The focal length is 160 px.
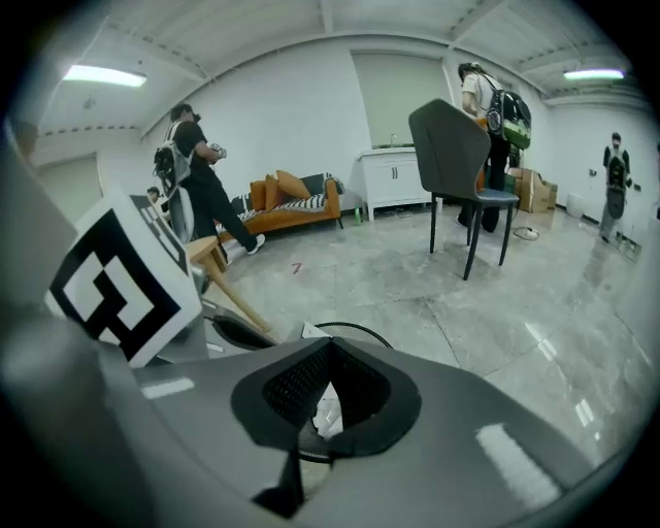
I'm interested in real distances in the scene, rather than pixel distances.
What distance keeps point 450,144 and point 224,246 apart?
2704mm

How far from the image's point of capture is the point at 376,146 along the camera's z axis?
72.94 inches

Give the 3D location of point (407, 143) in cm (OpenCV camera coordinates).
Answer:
(108.2, -168.8, 180.8)

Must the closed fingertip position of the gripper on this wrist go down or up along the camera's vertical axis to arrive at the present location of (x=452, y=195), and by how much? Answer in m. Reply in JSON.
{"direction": "up", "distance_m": 0.354}

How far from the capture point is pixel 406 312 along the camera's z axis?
585 millimetres

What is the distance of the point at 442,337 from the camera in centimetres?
44.8

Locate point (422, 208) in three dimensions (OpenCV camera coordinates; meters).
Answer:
(1.246, -0.724, 1.939)

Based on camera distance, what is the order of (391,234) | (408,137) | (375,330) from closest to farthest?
(375,330), (391,234), (408,137)

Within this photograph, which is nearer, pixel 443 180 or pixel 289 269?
pixel 443 180

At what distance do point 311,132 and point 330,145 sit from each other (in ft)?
1.006

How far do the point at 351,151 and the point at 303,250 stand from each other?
1.511 meters

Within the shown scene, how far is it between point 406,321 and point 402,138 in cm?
243.1

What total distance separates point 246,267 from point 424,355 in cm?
137.2

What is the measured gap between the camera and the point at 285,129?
5.443ft

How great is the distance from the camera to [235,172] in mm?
1916

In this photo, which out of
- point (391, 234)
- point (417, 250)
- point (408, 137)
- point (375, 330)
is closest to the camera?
point (375, 330)

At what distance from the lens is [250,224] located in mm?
1619

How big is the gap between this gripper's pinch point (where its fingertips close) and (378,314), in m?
0.569

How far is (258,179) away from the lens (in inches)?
78.14

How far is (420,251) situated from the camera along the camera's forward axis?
3.247 ft

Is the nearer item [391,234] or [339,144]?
[391,234]

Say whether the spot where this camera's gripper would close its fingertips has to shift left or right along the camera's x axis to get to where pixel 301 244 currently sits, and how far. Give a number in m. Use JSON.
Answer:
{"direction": "left", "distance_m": 0.297}

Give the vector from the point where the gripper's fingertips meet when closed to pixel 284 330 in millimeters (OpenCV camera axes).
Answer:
(-201, 246, 513)

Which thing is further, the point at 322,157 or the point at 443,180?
the point at 322,157

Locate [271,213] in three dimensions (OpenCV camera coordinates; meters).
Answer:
(-0.657, -0.505, 1.579)

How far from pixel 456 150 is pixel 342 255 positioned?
2.973ft

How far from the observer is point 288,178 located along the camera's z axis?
1571mm
